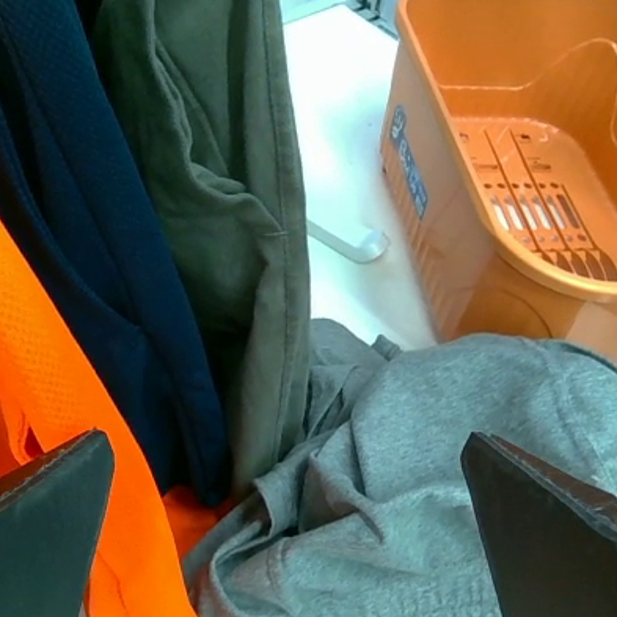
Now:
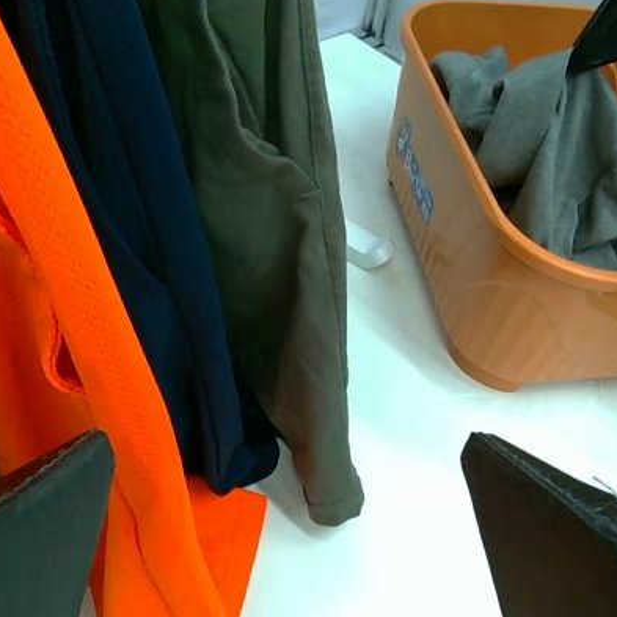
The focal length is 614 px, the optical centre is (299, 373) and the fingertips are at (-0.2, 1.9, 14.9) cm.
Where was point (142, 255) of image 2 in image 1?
[112, 301]
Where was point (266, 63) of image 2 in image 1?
[229, 96]
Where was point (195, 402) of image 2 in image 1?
[176, 424]
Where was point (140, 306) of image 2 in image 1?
[113, 353]
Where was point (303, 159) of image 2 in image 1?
[269, 198]
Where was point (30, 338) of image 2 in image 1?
out of view
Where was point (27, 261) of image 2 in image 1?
out of view
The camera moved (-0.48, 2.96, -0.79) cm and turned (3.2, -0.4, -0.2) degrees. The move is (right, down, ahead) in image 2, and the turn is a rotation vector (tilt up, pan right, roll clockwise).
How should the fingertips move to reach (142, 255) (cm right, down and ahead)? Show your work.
In image 1: (112, 301)
Lens distortion: small
With the camera's turn undone = (112, 301) rotated by (-3.2, 0.4, 0.2) degrees = (118, 335)
Shift in y = 335 - 255 = 80 px
Pixels from centre = 335 - 373 = -38 px
Depth = (focal length * move down - pixels from centre * move ahead) / shift = (614 * 2.96 - (-38) * (-0.79)) / 80 = (1817.44 - 30.02) / 80 = 1787.42 / 80 = 22.3 cm
Right of the camera = (x - centre x) * depth / focal length = (142 - 299) * 22.3 / 614 = -5.7 cm
Down from the camera = (y - centre y) * depth / focal length = (255 - 373) * 22.3 / 614 = -4.3 cm
Offset = (right, down, depth) - fingertips = (-5.7, -4.3, 22.3) - (-0.2, 1.9, 14.9) = (-5.5, -6.2, 7.4) cm
Is that point where the fingertips would close? no
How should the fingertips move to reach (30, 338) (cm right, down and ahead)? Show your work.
In image 1: out of view, so can't triangulate
Depth ≈ 16.8 cm
Right of the camera = (x - centre x) * depth / focal length = (30 - 299) * 16.8 / 614 = -7.4 cm
Down from the camera = (y - centre y) * depth / focal length = (338 - 373) * 16.8 / 614 = -1.0 cm
Offset = (right, down, depth) - fingertips = (-7.4, -1.0, 16.8) - (-0.2, 1.9, 14.9) = (-7.2, -2.9, 1.9) cm
Is that point where the fingertips would close? no
